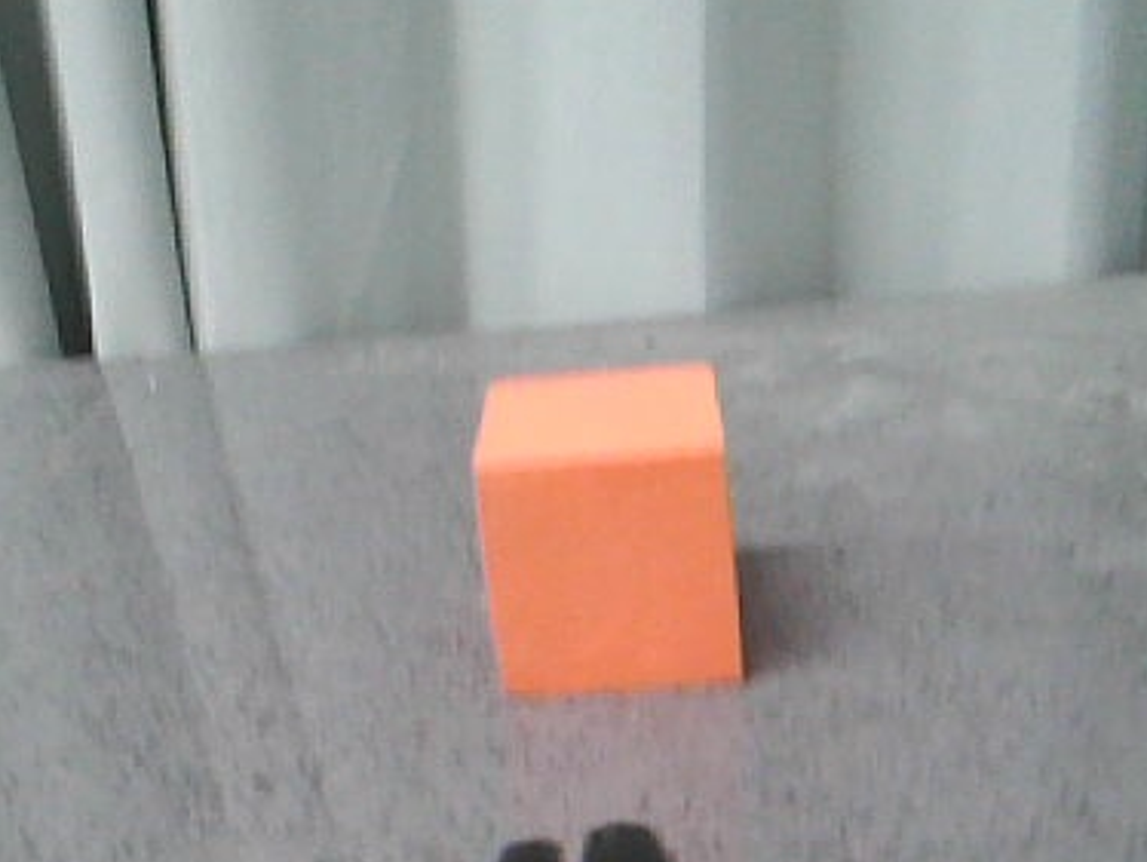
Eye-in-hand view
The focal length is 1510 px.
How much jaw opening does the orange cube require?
Around 5.8 cm across.
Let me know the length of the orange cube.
Somewhere around 8.4 cm.
